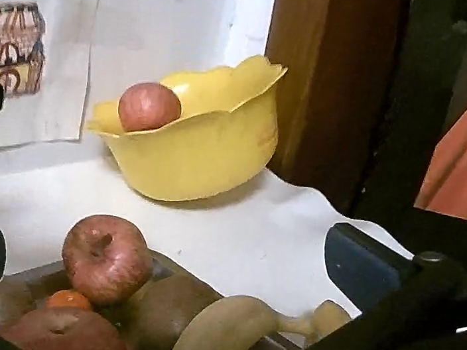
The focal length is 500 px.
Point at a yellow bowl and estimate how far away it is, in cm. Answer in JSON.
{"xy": [200, 146], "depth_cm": 43.5}
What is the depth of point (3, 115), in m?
0.496
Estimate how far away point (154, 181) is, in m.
0.473
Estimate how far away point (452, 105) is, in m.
0.697
